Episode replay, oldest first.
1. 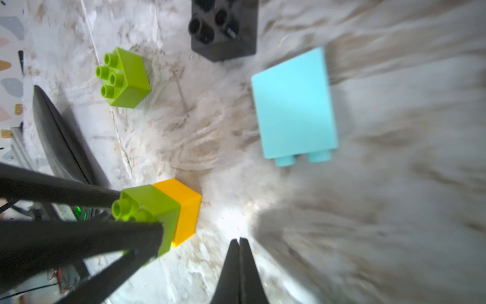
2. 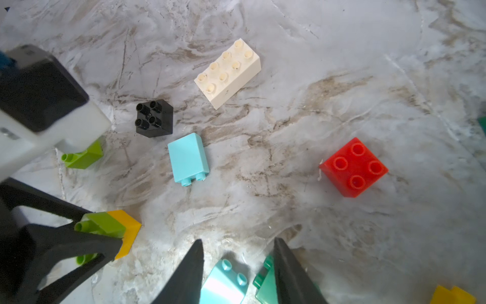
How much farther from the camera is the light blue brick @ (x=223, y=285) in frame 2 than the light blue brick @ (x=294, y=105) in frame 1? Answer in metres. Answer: 0.064 m
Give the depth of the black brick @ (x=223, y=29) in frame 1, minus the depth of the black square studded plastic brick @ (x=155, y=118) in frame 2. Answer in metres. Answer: -0.093 m
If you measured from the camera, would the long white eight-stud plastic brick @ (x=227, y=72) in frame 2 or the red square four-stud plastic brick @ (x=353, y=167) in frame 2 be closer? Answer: The red square four-stud plastic brick
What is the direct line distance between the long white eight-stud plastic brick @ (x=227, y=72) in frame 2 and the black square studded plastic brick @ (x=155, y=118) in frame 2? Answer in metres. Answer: 0.085 m
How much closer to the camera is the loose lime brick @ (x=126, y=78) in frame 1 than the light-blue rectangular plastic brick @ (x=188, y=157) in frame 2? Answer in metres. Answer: 0.038 m
